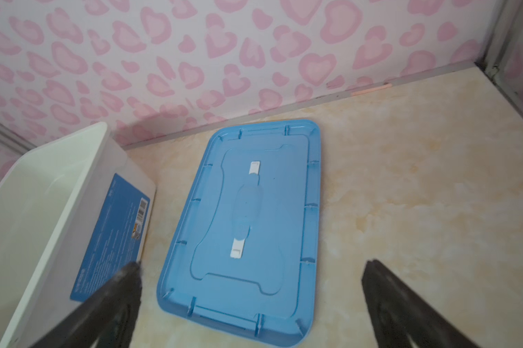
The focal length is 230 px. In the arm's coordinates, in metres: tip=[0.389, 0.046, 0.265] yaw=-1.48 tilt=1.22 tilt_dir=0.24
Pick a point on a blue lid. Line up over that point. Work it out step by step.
Blue lid: pixel (238, 274)
Spot straight below the gripper: (330, 331)
Error right in the picture ≈ -0.117 m
Error up in the picture ≈ 0.067 m
Picture right, in the arm's axes = (cos(yaw), sin(yaw)) = (cos(-1.48), sin(-1.48)) = (0.091, -0.996)
Picture up, in the arm's axes = (-sin(yaw), cos(yaw)) = (0.996, 0.091)
Move = error right × picture right + error up × picture up = -0.117 × (0.091, -0.996) + 0.067 × (0.996, 0.091) = (0.056, 0.123) m
New position = tip + move = (0.389, 0.046) + (0.056, 0.123) = (0.445, 0.169) m
Distance to move = √(0.056² + 0.123²) = 0.135 m
Lined up before moving (within 0.02 m)? 0.135 ≥ 0.02, so no
